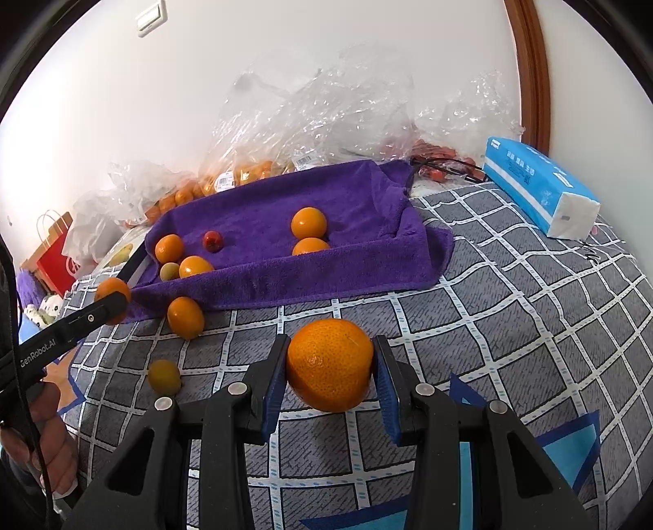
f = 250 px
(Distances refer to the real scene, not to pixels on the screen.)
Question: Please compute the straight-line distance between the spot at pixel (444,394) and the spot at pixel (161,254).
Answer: around 31.2 cm

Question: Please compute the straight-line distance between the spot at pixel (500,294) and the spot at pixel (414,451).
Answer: around 11.7 cm

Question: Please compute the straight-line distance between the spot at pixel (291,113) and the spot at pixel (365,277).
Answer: around 36.1 cm

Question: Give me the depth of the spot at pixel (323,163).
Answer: around 35.4 cm

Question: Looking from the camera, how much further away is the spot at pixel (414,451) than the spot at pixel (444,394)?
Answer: around 2.5 cm

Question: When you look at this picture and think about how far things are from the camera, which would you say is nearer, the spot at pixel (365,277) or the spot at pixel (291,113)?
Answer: the spot at pixel (365,277)

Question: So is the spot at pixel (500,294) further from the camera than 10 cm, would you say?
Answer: yep

